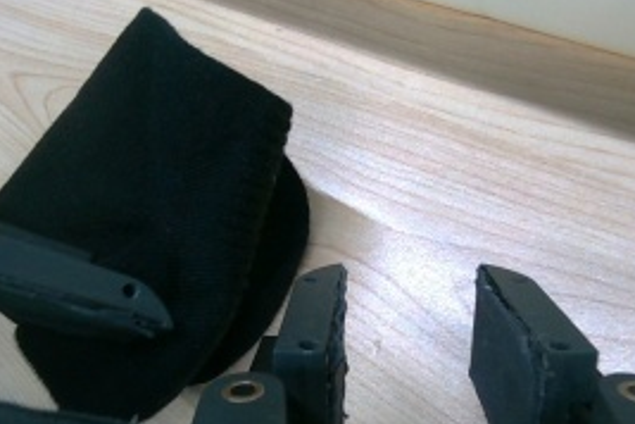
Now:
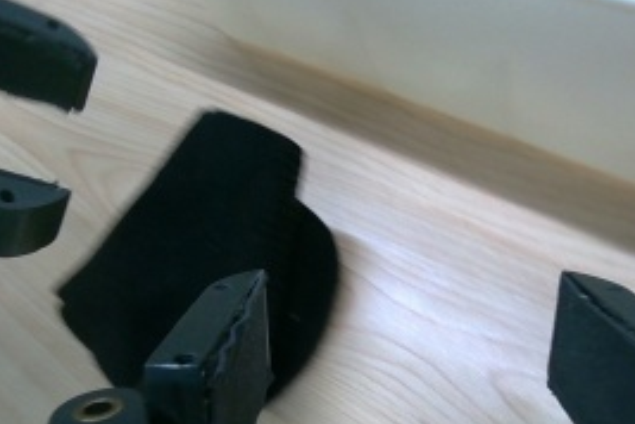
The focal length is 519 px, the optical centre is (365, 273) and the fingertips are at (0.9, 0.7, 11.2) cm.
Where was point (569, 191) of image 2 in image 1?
[554, 74]
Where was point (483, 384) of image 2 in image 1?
[445, 296]
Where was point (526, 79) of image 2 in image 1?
out of view
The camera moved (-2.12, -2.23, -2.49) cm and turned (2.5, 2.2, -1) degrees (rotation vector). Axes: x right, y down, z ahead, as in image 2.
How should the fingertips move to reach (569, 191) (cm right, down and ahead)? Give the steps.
Same point in image 1: (554, 74)
Lens distortion: small
Without the rotation = (554, 74) rotated by (-2.5, -2.2, 1) degrees = (532, 105)
Disparity in y = 105 - 191 = -86 px
Pixels from centre = 105 - 273 = -168 px
Depth = (focal length × move down - pixels from centre × move ahead) / disparity = (519 × (-2.23) - (-168) × (-2.49)) / (-86) = (-1157.37 - 418.32) / (-86) = -1575.69 / (-86) = 18.3 cm
Right of the camera = (x - centre x) × depth / focal length = (569 - 365) × 18.3 / 519 = 7.2 cm
Down from the camera = (y - centre y) × depth / focal length = (191 - 273) × 18.3 / 519 = -2.9 cm
Offset = (right, down, depth) - fingertips = (7.2, -2.9, 18.3) - (0.9, 0.7, 11.2) = (6.3, -3.6, 7.1) cm
If I closed now, would that point be between the fingertips? no
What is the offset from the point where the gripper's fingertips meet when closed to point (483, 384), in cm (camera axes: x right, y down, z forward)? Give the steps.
Same point in image 1: (445, 296)
Lens distortion: small
Without the rotation = (445, 296) rotated by (-2.5, -2.2, 1) degrees = (424, 320)
Disparity in y = 320 - 384 = -64 px
Pixels from centre = 320 - 273 = 47 px
Depth = (focal length × move down - pixels from centre × move ahead) / disparity = (519 × (-2.23) - 47 × (-2.49)) / (-64) = (-1157.37 - (-117.03)) / (-64) = -1040.34 / (-64) = 16.3 cm
Right of the camera = (x - centre x) × depth / focal length = (483 - 365) × 16.3 / 519 = 3.7 cm
Down from the camera = (y - centre y) × depth / focal length = (384 - 273) × 16.3 / 519 = 3.5 cm
Offset = (right, down, depth) - fingertips = (3.7, 3.5, 16.3) - (0.9, 0.7, 11.2) = (2.8, 2.8, 5.1) cm
If I closed now, would that point be between the fingertips? no
